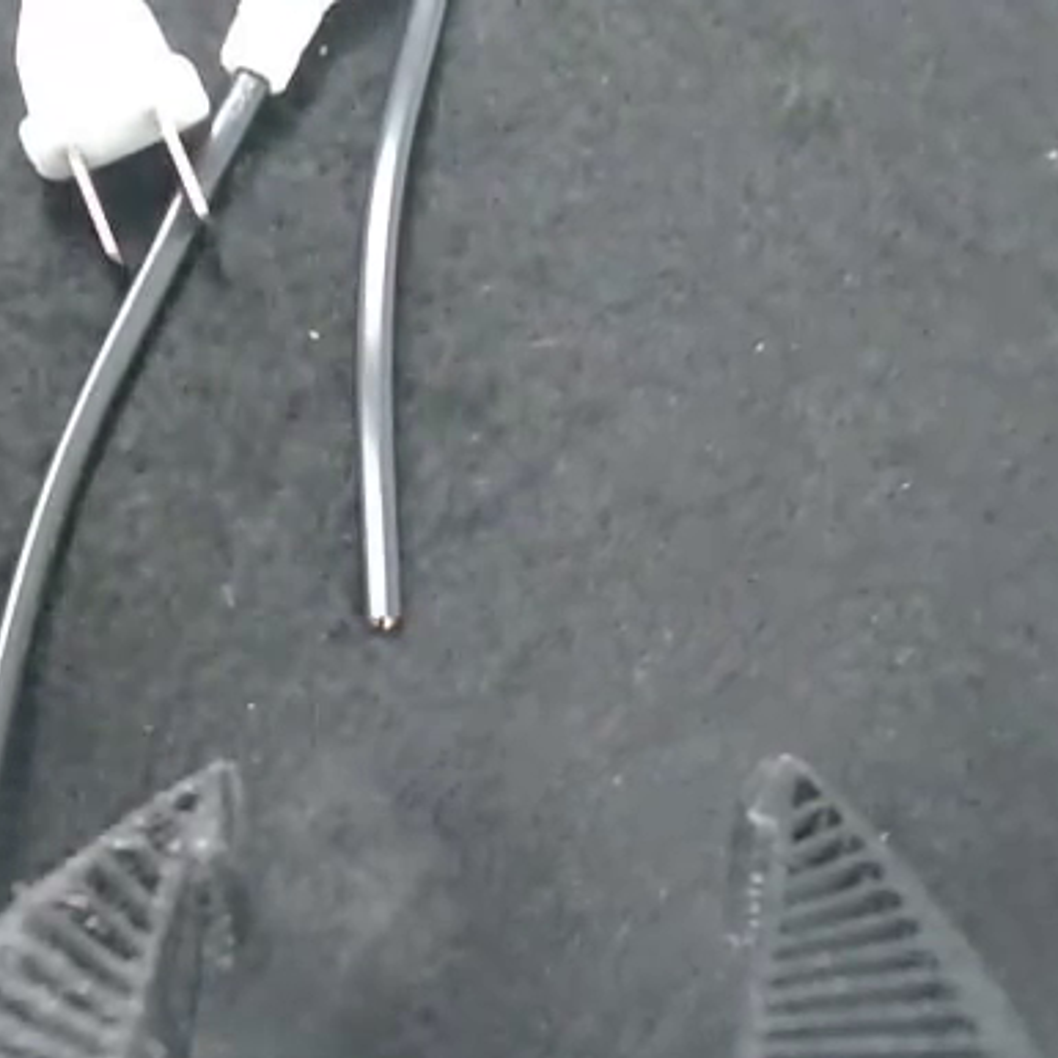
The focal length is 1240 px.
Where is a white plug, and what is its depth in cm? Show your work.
Pixel: (108, 89)
Endpoints: (20, 130), (182, 130)
Size in the image = 182 - 20 = 162 px
Physical size ≈ 2.0 cm
Distance = focal length * physical size / size in the image = 1240 * 2.0 / 162 = 15.3 cm
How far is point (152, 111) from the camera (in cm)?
15.9
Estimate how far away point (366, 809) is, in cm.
15.9
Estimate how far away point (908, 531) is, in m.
0.172
